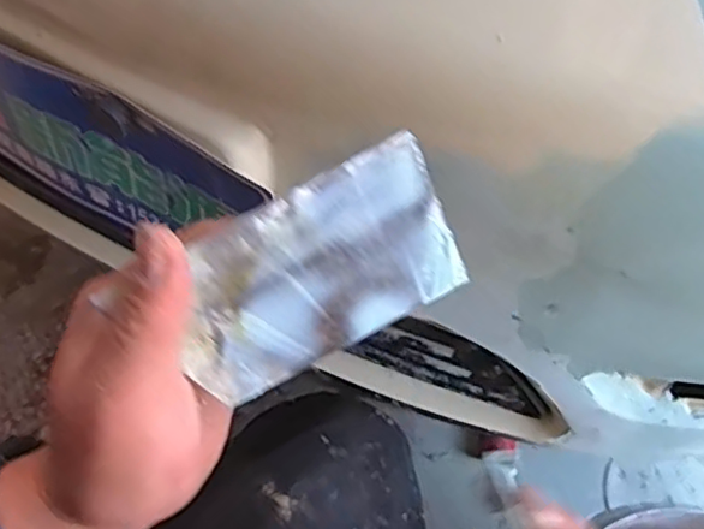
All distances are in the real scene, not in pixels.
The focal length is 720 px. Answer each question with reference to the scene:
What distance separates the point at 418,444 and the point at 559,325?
49.3cm

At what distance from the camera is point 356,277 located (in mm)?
292

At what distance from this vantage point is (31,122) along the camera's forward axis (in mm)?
482

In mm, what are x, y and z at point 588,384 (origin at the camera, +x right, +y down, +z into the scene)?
(161, 82, 495)

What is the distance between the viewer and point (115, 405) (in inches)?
10.28

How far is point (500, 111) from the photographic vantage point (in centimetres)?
30.7

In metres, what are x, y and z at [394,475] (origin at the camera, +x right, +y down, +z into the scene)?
(0.038, 0.187, 0.642)

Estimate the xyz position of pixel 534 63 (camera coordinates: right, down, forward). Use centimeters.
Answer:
(7.3, -8.1, 29.2)

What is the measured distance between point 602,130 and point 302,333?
15.0 cm

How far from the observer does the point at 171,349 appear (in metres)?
0.266

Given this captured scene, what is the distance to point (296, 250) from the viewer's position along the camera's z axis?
28.0 cm

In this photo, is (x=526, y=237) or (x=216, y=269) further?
(x=526, y=237)

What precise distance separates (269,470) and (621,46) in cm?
43.2

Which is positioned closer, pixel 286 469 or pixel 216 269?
pixel 216 269

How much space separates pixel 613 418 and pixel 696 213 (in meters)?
0.243

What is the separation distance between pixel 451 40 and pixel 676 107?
9.3cm

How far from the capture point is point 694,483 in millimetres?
866

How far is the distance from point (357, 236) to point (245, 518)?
0.347 metres

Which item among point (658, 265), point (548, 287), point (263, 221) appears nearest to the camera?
point (263, 221)

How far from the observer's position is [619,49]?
0.925ft

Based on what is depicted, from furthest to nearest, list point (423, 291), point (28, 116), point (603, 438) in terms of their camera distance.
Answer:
point (603, 438), point (28, 116), point (423, 291)

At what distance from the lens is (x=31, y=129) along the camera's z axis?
49.1 cm

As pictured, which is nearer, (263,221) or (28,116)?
(263,221)
